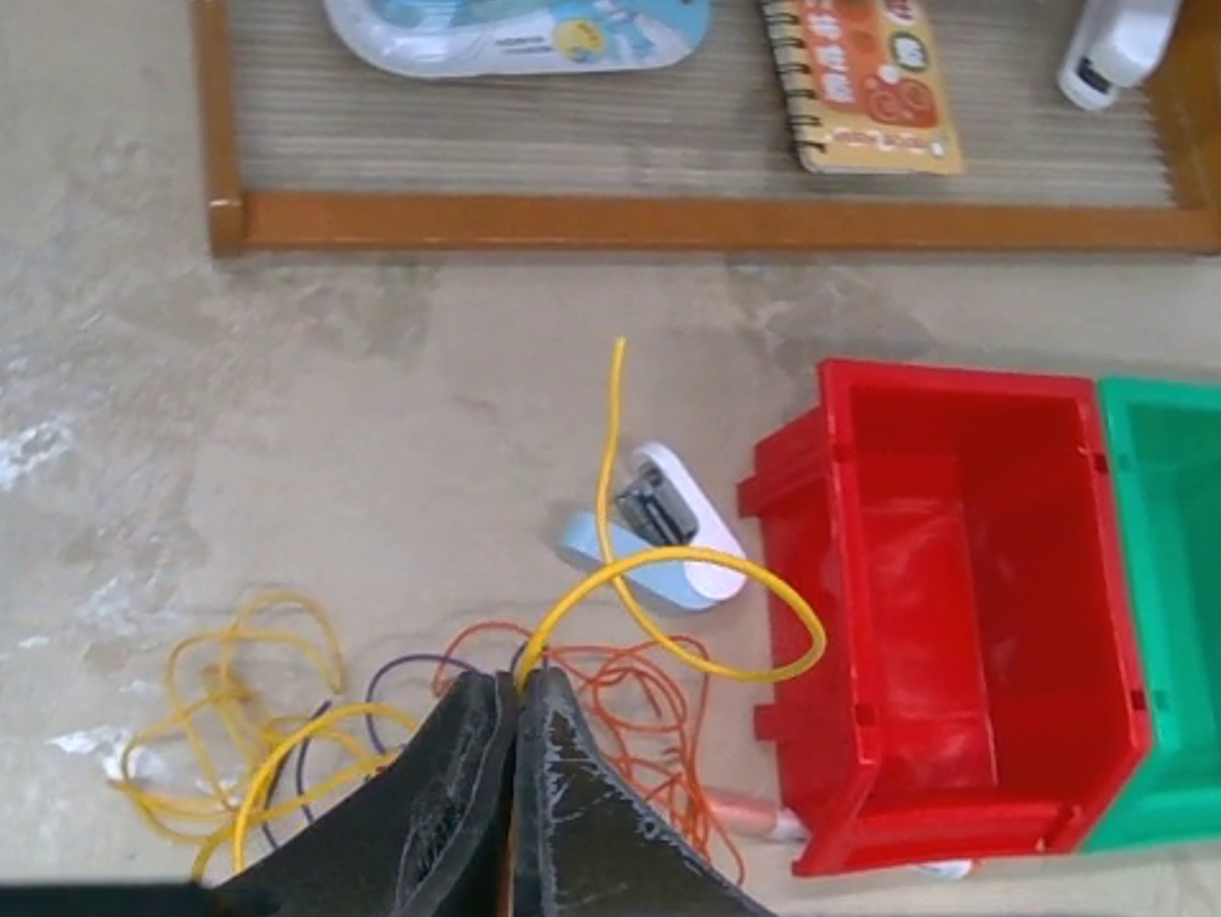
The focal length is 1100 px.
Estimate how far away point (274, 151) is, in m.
0.42
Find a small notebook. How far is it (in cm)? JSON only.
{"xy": [856, 52], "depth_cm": 48.8}
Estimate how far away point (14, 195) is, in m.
0.39
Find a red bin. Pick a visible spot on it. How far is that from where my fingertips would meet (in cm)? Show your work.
Where the fingertips would meet: pixel (518, 694), depth: about 14.8 cm
Red bin: pixel (961, 734), depth: about 45.7 cm
Ahead = object depth - fingertip depth = 45.7 - 14.8 = 30.9 cm
Right of the fingertips: about 16.9 cm
Down from the fingertips: about 6.9 cm
Total distance = sqrt(ahead^2 + right^2 + down^2) = sqrt(30.9^2 + 16.9^2 + 6.9^2) = 35.9 cm
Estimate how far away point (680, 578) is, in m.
0.41
